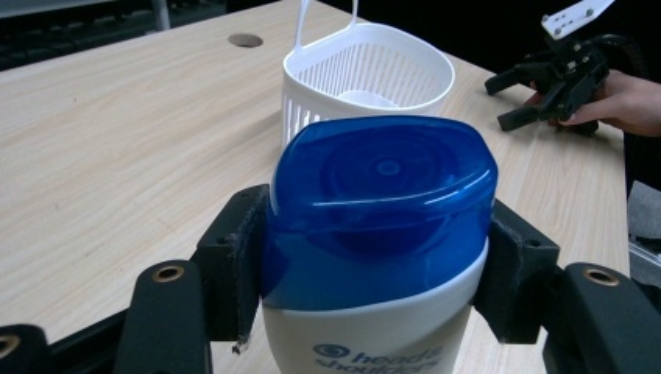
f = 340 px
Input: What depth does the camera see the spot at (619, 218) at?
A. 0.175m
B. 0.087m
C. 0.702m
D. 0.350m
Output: D. 0.350m
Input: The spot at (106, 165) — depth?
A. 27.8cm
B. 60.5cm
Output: A. 27.8cm
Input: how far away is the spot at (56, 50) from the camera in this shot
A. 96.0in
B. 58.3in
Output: B. 58.3in
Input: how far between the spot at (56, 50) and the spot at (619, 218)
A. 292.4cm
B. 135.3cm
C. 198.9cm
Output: C. 198.9cm
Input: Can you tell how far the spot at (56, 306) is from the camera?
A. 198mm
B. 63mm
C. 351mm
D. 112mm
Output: A. 198mm
